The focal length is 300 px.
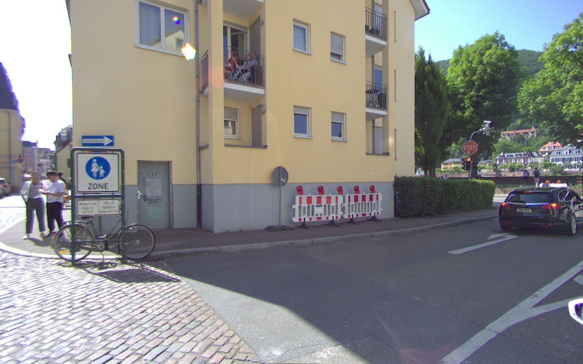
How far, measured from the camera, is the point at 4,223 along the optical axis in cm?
1064

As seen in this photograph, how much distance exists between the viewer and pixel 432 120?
21.1 m

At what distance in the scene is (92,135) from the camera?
7.75m

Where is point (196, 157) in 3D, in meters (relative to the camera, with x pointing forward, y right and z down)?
(9.44, -3.05, -0.80)

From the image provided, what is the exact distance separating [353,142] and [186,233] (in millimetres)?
6767

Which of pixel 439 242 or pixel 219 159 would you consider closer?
pixel 439 242

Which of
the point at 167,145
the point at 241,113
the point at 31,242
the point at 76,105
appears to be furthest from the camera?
the point at 241,113

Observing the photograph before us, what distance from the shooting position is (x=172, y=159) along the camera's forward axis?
29.7 feet

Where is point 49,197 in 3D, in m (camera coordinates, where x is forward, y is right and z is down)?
(7.47, -6.11, 0.31)

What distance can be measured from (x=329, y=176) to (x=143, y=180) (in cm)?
611

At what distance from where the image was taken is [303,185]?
1018 cm

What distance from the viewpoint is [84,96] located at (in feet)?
25.8

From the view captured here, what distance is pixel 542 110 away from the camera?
28201 mm

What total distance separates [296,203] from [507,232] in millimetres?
6690

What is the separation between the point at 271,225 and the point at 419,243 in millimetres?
4277

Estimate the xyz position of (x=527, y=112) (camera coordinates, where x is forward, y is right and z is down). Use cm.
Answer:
(2907, 2272, -674)

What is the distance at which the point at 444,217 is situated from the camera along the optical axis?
12.4 metres

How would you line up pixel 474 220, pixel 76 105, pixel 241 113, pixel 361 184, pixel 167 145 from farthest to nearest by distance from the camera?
pixel 474 220
pixel 361 184
pixel 241 113
pixel 167 145
pixel 76 105

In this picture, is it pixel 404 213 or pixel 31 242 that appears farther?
pixel 404 213

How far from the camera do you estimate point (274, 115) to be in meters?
9.56

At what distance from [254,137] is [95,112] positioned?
455 cm

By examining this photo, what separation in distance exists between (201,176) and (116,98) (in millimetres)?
3050

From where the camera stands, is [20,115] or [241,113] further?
[20,115]
